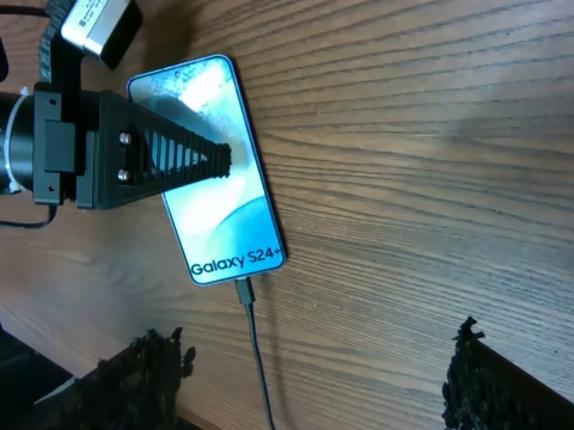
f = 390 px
### Distance between end-effector fingertips and the phone at (219, 208)?
Options: 21.7 cm | 36.3 cm | 60.8 cm | 13.0 cm
21.7 cm

